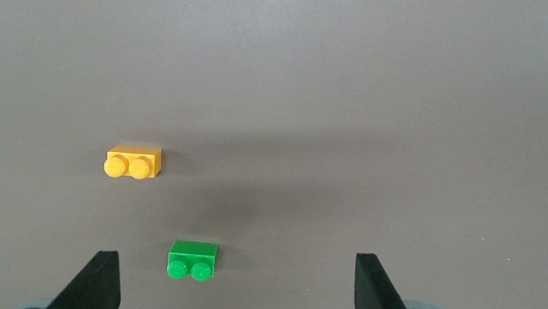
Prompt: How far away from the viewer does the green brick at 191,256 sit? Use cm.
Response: 54.4 cm

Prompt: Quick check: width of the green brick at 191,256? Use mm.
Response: 65 mm

